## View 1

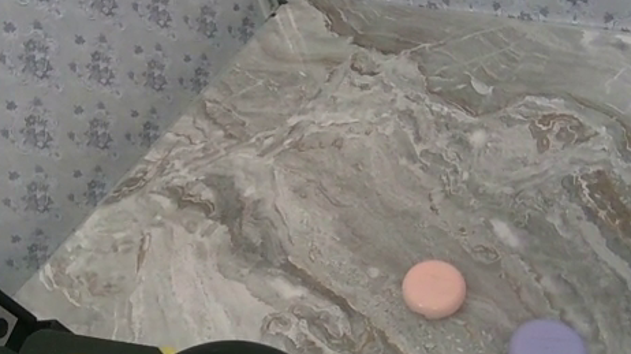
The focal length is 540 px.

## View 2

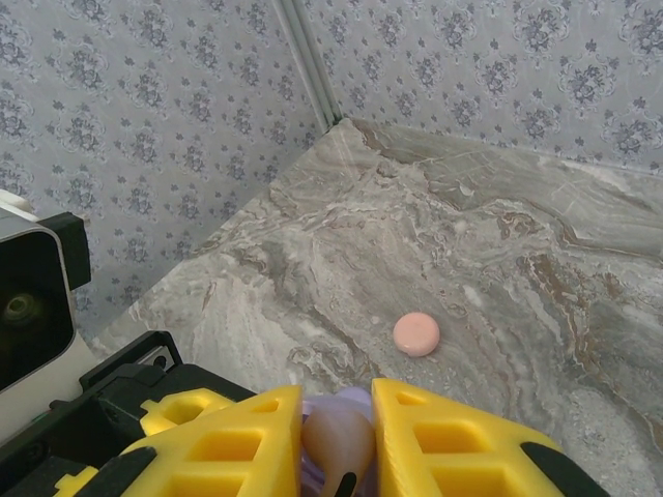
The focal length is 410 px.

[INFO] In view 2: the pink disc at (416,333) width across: 2 inches
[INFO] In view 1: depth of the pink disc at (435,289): 17 inches
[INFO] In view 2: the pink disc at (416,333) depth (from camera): 17 inches
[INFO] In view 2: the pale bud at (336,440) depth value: 3 inches
